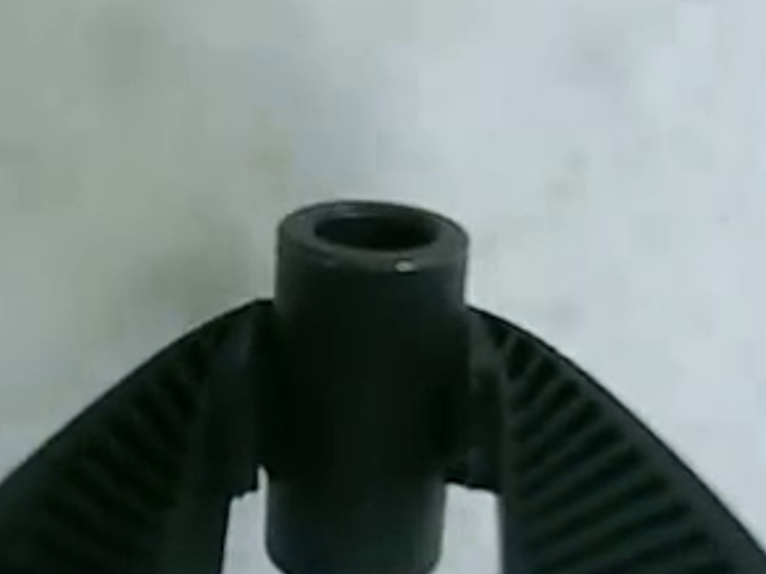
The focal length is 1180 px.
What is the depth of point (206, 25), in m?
0.146
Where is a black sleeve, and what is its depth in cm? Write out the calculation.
Position in the image: (369, 422)
Edges: (277, 392), (469, 408)
Size in pixels = √((469 − 277)² + (408 − 392)²) = 193 px
True size ≈ 1.9 cm
Distance = focal length × true size / size in pixels = 1180 × 1.9 / 193 = 11.6 cm
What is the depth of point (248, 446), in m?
0.119
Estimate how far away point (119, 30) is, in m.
0.145
